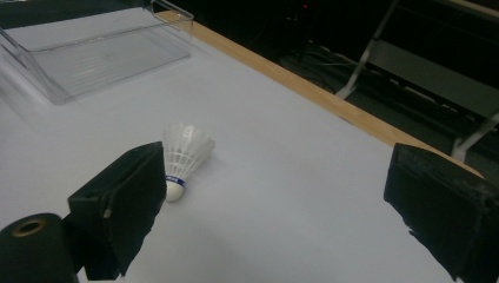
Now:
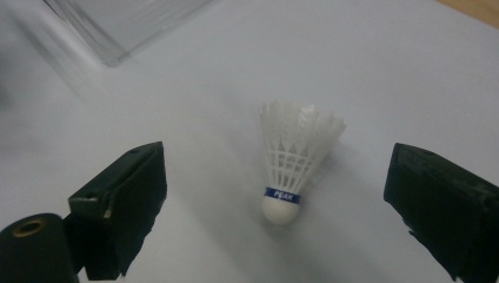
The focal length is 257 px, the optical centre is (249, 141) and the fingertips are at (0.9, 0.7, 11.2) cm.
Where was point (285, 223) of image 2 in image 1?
[174, 199]
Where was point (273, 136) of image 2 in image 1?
[169, 143]
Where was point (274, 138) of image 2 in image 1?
[169, 144]
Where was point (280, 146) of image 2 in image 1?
[172, 149]
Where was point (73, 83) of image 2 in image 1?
[22, 112]
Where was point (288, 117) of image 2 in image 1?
[177, 131]
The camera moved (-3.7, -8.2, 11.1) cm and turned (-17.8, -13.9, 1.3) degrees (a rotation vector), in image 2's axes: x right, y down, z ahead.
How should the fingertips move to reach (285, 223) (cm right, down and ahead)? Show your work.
In image 1: (174, 199)
Lens distortion: small
With the camera's turn undone = (174, 199) rotated by (17.8, 13.9, -1.3) degrees = (240, 118)
Shift in y = 118 - 223 = -105 px
Pixels from centre = 118 - 141 = -23 px
Depth = (focal length * move down - pixels from centre * move ahead) / shift = (257 * (-8.2) - (-23) * 11.1) / (-105) = (-2107.4 - (-255.3)) / (-105) = -1852.1 / (-105) = 17.6 cm
Right of the camera = (x - centre x) * depth / focal length = (285 - 249) * 17.6 / 257 = 2.5 cm
Down from the camera = (y - centre y) * depth / focal length = (223 - 141) * 17.6 / 257 = 5.6 cm
From the fingertips = (right, down, depth) - fingertips = (2.5, 5.6, 17.6) - (0.9, 0.7, 11.2) = (1.6, 4.9, 6.4) cm
Would the fingertips close on that exact spot? no
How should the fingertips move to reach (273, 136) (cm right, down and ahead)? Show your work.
In image 1: (169, 143)
Lens distortion: small
With the camera's turn undone = (169, 143) rotated by (17.8, 13.9, -1.3) degrees = (231, 63)
Shift in y = 63 - 136 = -73 px
Pixels from centre = 63 - 141 = -78 px
Depth = (focal length * move down - pixels from centre * move ahead) / shift = (257 * (-8.2) - (-78) * 11.1) / (-73) = (-2107.4 - (-865.8)) / (-73) = -1241.6 / (-73) = 17.0 cm
Right of the camera = (x - centre x) * depth / focal length = (273 - 249) * 17.0 / 257 = 1.6 cm
Down from the camera = (y - centre y) * depth / focal length = (136 - 141) * 17.0 / 257 = -0.3 cm
From the fingertips = (right, down, depth) - fingertips = (1.6, -0.3, 17.0) - (0.9, 0.7, 11.2) = (0.7, -1.0, 5.8) cm
Would the fingertips close on that exact spot? no
